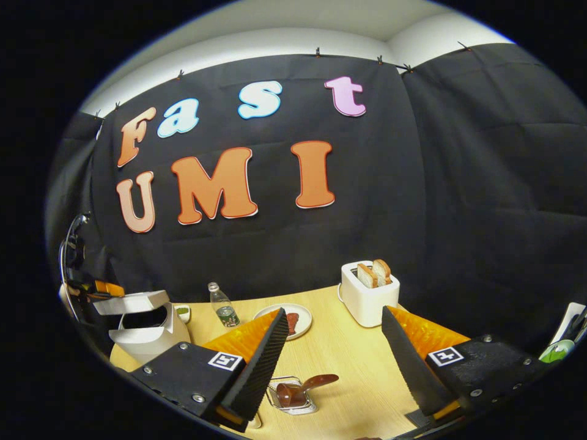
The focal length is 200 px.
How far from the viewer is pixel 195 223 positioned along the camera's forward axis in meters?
0.76

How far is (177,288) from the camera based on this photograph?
0.81 metres

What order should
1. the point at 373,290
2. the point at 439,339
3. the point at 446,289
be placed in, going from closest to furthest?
the point at 439,339 < the point at 373,290 < the point at 446,289

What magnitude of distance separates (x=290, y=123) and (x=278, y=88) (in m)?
0.22

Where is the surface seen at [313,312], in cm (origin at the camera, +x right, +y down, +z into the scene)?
(5.5, 36.3, 60.8)

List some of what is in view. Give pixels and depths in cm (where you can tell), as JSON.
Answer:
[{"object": "rice cooker", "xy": [148, 335]}, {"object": "small clear chopstick holder", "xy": [306, 407]}, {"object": "wooden table", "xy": [353, 366], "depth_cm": 32.8}, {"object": "plate", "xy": [298, 318], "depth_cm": 57.3}, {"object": "small bottle", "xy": [222, 305], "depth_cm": 49.2}, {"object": "white toaster", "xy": [369, 293], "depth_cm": 43.8}]

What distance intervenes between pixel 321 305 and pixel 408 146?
35.86 inches

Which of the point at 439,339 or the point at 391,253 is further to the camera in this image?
the point at 391,253

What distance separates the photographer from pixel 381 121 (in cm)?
75.1

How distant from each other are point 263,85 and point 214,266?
0.93 metres

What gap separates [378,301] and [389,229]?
0.52 metres

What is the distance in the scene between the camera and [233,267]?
2.676 ft

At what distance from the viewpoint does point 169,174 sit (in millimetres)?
708

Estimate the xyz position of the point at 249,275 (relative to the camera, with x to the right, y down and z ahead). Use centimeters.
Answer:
(-20.2, 27.4, 82.9)

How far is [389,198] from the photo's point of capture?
2.713ft

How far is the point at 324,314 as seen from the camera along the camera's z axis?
1.917 feet

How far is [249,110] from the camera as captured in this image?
69.5 centimetres
